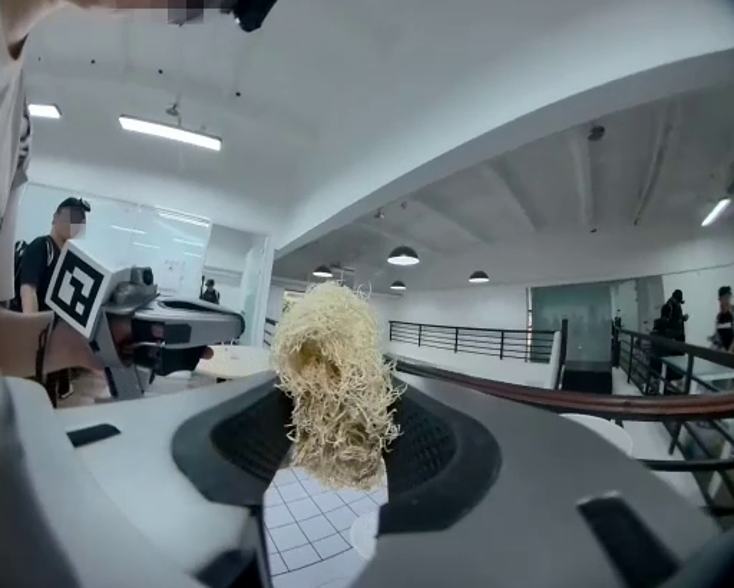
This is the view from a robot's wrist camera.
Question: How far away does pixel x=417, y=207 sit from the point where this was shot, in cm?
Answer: ~455.6 cm.

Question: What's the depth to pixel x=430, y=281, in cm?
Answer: ~785.0 cm.

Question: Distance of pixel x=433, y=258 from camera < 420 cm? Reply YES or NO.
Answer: NO.

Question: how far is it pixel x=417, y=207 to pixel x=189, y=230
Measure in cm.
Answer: ~442.9 cm.

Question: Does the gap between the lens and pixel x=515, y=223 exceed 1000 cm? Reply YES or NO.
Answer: NO.

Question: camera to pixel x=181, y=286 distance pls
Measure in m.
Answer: ~2.432 m.

